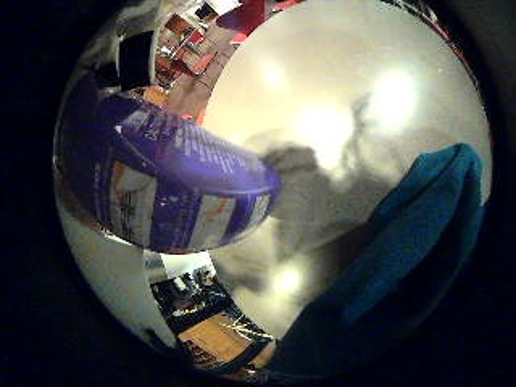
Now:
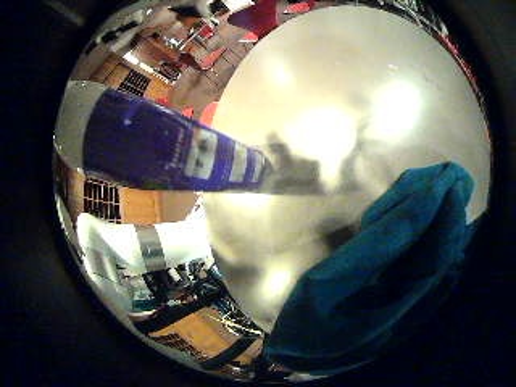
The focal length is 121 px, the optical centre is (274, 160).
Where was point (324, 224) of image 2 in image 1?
[330, 227]
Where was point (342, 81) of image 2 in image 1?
[335, 70]
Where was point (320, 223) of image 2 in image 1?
[325, 225]
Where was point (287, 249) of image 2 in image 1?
[293, 255]
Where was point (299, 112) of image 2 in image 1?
[292, 106]
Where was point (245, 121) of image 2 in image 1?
[237, 122]
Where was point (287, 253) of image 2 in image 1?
[293, 260]
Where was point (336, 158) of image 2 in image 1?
[337, 153]
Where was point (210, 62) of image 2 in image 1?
[202, 66]
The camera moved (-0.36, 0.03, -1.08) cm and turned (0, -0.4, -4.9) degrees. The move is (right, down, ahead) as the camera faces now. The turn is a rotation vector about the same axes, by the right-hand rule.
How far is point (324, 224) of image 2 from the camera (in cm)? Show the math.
In image 1: (330, 227)
Lens distortion: too large to triangulate
Depth ≈ 10.2 cm
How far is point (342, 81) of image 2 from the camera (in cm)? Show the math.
In image 1: (335, 70)
Lens distortion: too large to triangulate
Depth ≈ 12.4 cm
